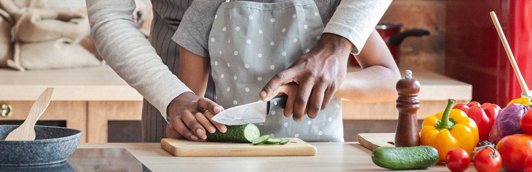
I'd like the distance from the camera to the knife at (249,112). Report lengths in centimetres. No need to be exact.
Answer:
251 cm.
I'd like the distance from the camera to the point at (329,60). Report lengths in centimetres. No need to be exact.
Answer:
250 cm.
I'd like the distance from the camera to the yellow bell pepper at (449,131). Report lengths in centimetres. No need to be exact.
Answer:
239 cm.
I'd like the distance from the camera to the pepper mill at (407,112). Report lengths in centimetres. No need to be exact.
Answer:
241 cm.
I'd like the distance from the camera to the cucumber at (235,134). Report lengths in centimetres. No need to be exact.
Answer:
250 cm.
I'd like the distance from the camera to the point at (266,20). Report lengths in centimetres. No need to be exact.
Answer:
270 cm.
